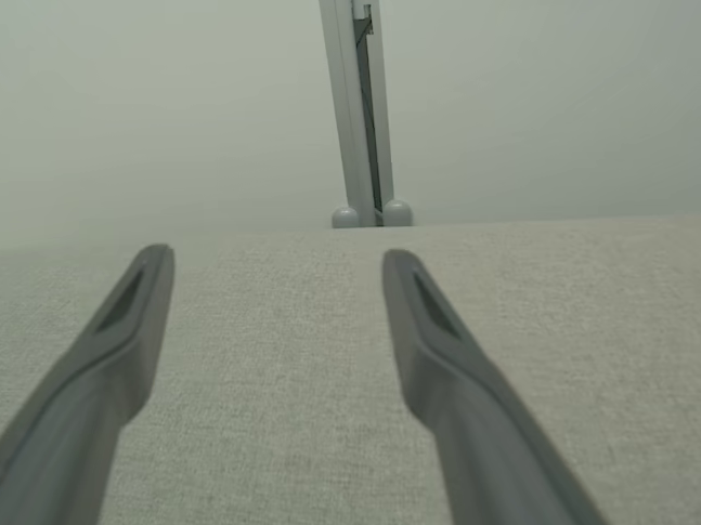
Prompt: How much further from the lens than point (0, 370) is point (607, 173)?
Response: 0.36 meters

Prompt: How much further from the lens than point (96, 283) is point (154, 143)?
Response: 0.31 meters

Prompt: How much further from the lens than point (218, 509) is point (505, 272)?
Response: 0.13 meters

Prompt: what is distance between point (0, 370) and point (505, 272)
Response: 0.33 meters

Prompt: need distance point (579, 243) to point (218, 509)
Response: 0.29 meters

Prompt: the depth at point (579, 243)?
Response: 0.38 meters

